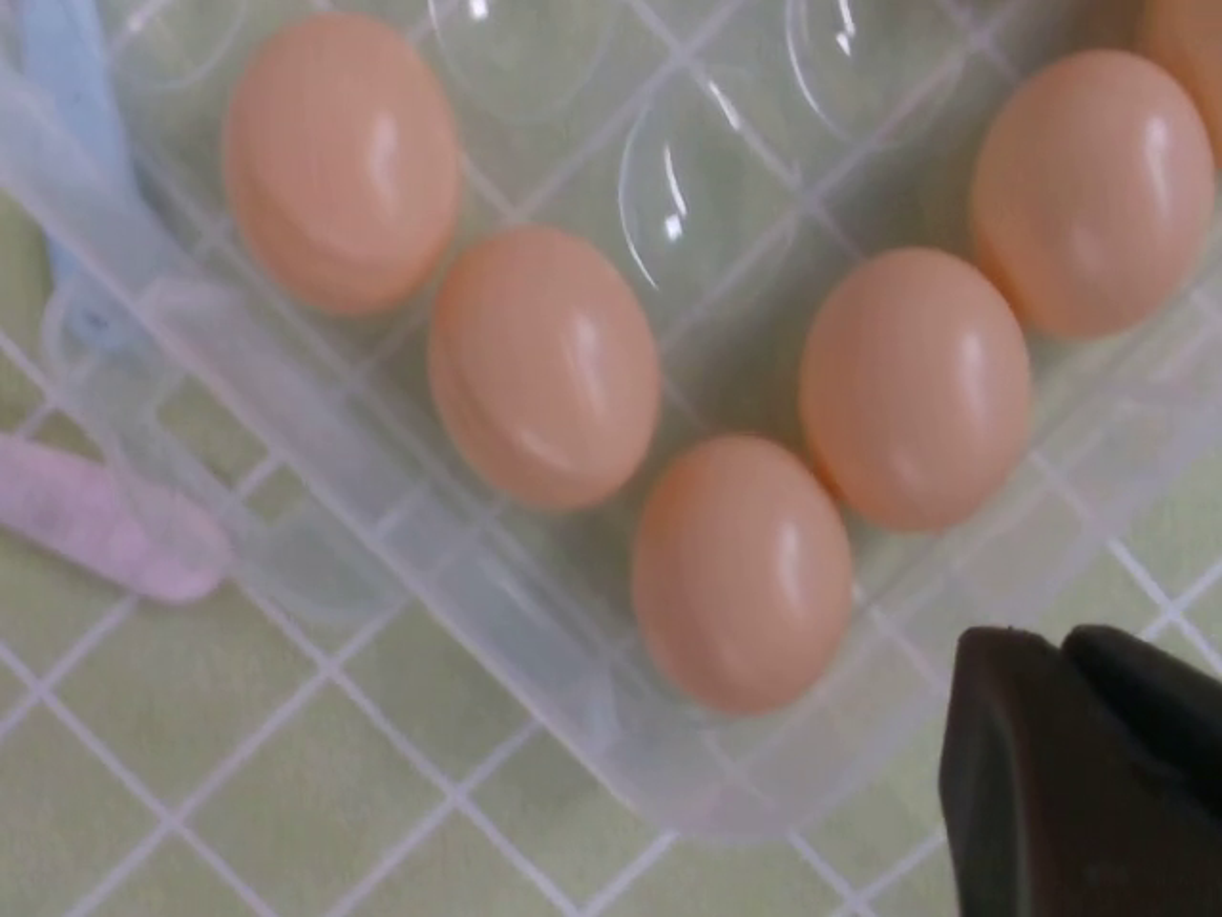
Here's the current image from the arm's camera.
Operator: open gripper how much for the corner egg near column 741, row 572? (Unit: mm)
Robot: 44 mm.
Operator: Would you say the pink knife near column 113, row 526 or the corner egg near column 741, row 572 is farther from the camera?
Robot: The pink knife.
